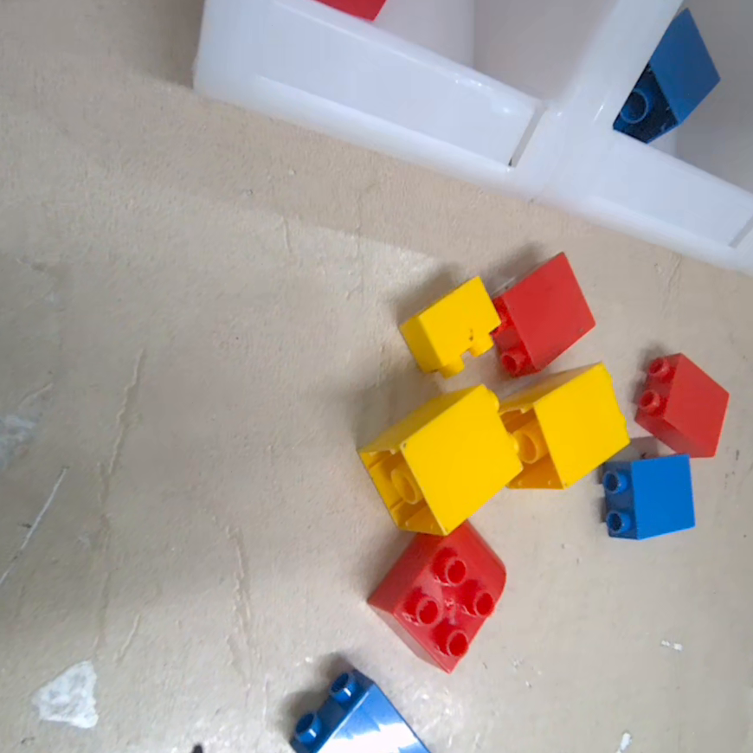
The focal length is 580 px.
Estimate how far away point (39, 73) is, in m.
0.167
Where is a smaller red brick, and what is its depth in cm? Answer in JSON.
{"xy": [680, 402], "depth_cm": 26.3}
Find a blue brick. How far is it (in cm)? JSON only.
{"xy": [363, 751], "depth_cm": 18.8}
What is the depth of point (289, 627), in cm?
19.4
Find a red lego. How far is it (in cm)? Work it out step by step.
Location: (438, 593)
Edge pixels: (405, 641), (482, 539)
Size in the image = sqrt((482 - 405)^2 + (641 - 539)^2) = 128 px
Real size: about 4.4 cm
Distance from the camera = focal length * real size / size in the image = 580 * 4.4 / 128 = 19.9 cm
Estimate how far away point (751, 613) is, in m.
0.306
